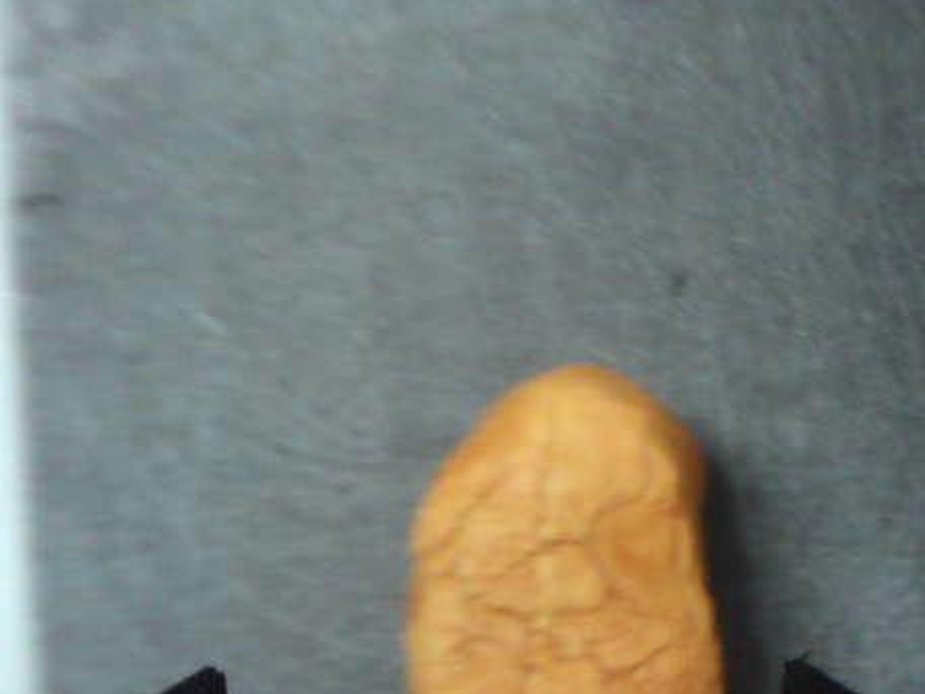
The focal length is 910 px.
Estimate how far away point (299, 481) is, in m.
0.191
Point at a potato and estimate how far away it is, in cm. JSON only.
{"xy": [568, 644], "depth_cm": 13.9}
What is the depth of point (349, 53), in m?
0.209
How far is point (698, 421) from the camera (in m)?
0.187
